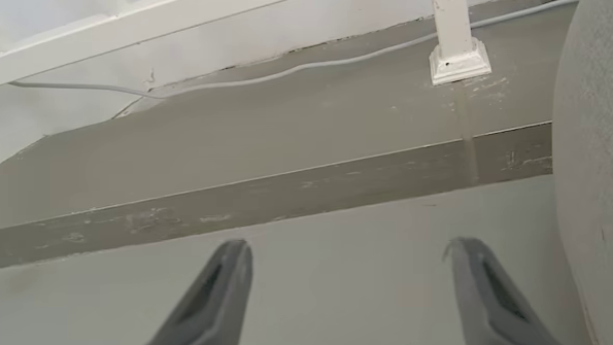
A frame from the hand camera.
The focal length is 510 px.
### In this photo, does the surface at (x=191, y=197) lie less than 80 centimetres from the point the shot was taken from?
Yep

